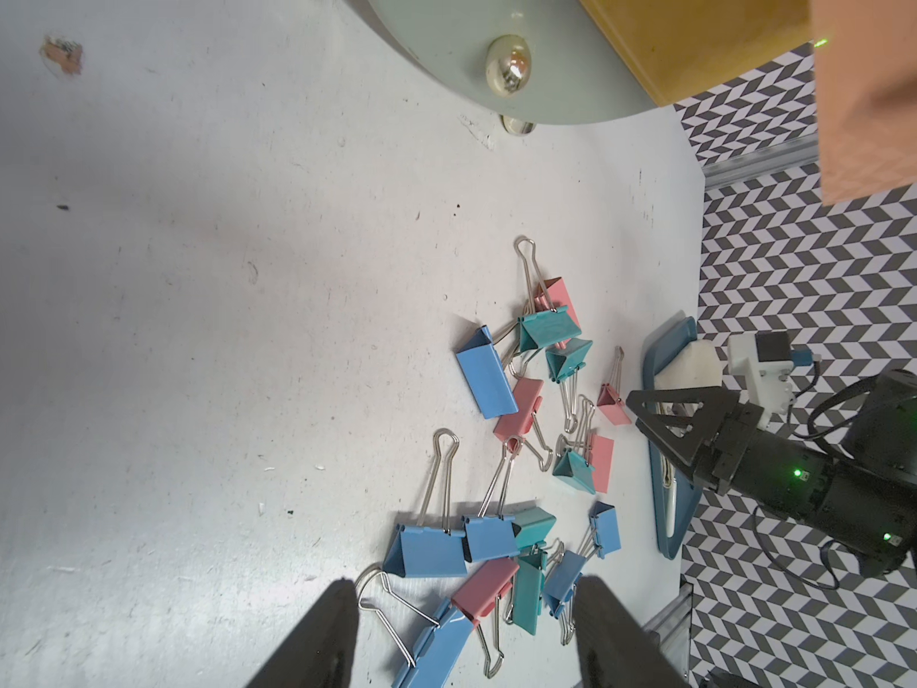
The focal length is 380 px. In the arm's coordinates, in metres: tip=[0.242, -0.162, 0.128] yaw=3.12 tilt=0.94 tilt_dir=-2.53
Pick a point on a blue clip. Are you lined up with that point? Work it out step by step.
Blue clip: at (481, 366)
Going straight down, the gripper lands at: (265, 496)
Error right in the image ~ 0.128 m
Error up in the image ~ 0.055 m
Image right, in the arm's axes = (cos(yaw), sin(yaw)) = (cos(3.12), sin(3.12)) = (-1.000, 0.022)
Image up, in the arm's axes = (-sin(yaw), cos(yaw)) = (-0.022, -1.000)
Move = error right * image right + error up * image up = 0.128 * (-1.000, 0.022) + 0.055 * (-0.022, -1.000) = (-0.129, -0.052) m
New position = tip + move = (0.242, -0.162) + (-0.129, -0.052) = (0.113, -0.214) m
Length of the move = sqrt((-0.129)**2 + (-0.052)**2) = 0.139 m
Lined up (within 0.02 m)? 0.139 >= 0.02, so no
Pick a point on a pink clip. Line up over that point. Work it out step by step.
Pink clip: at (489, 583)
Going straight down, the gripper lands at: (265, 496)
Error right in the image ~ 0.147 m
Error up in the image ~ -0.084 m
Image right, in the arm's axes = (cos(yaw), sin(yaw)) = (cos(3.12), sin(3.12)) = (-1.000, 0.022)
Image up, in the arm's axes = (-sin(yaw), cos(yaw)) = (-0.022, -1.000)
Move = error right * image right + error up * image up = 0.147 * (-1.000, 0.022) + (-0.084) * (-0.022, -1.000) = (-0.145, 0.087) m
New position = tip + move = (0.242, -0.162) + (-0.145, 0.087) = (0.097, -0.075) m
Length of the move = sqrt((-0.145)**2 + 0.087**2) = 0.169 m
Lined up already (within 0.02 m)? 0.169 >= 0.02, so no
